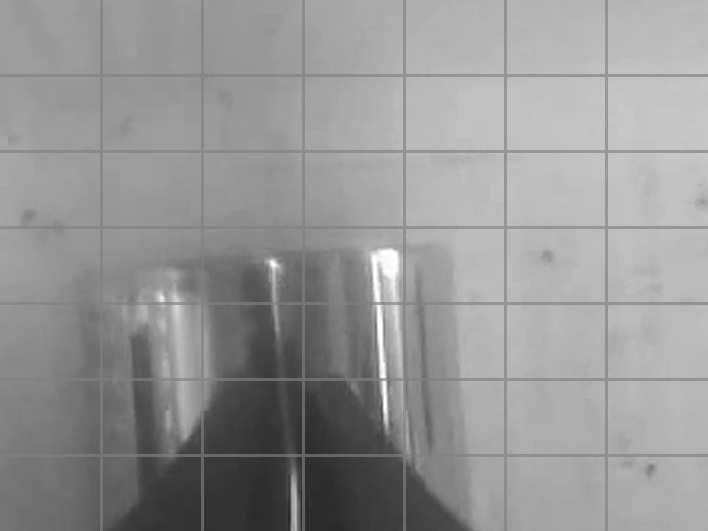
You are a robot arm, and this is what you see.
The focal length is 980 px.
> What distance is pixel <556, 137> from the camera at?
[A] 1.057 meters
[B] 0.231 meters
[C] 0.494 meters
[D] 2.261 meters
B
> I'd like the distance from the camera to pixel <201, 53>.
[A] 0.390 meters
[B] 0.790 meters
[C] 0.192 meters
C
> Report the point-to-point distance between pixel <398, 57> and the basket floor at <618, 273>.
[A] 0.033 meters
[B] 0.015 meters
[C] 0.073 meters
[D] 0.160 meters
C
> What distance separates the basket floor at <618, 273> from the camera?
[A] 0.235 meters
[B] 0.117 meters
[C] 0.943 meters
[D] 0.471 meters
A
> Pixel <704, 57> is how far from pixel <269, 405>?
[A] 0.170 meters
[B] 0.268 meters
A
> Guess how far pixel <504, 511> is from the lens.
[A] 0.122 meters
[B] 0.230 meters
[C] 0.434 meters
B
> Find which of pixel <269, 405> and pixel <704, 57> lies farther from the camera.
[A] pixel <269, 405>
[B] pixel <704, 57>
B
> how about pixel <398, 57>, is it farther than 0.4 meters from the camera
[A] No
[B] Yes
A
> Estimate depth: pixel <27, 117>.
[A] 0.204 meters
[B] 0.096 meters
A
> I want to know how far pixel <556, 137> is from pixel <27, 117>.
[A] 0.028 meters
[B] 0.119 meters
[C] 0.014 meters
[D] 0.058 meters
B
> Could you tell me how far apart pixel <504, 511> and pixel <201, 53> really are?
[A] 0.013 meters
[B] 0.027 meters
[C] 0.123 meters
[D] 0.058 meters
C
